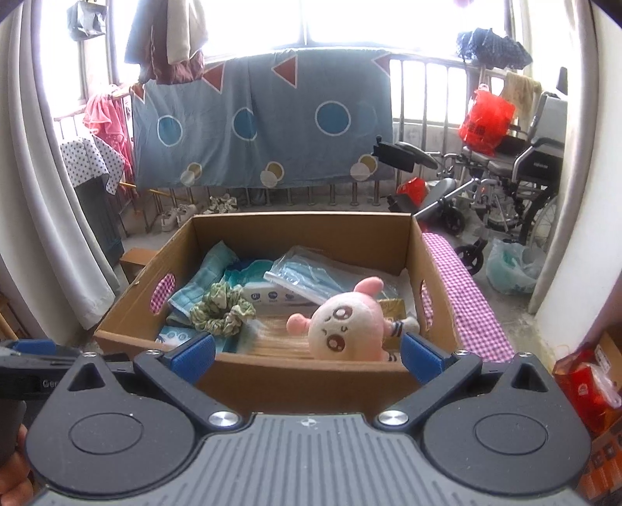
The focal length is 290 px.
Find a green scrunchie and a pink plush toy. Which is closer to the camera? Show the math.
Green scrunchie: pixel (221, 309), depth: about 36.1 cm
Pink plush toy: pixel (350, 324), depth: about 28.1 cm
Comparison: 28.1 < 36.1
Answer: pink plush toy
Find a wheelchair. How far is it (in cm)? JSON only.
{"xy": [516, 167], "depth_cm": 84.7}
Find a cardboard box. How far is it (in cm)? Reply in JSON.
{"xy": [296, 377], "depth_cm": 21.4}
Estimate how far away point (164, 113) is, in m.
1.460
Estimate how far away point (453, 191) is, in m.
0.964
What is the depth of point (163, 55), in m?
0.887
